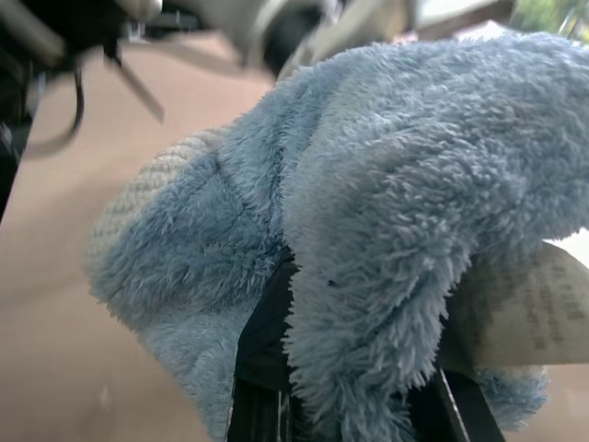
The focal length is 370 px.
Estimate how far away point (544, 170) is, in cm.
5.3
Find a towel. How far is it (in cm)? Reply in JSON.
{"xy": [368, 203], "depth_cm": 5.5}
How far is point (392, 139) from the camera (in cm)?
5.6
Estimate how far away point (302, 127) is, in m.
0.082
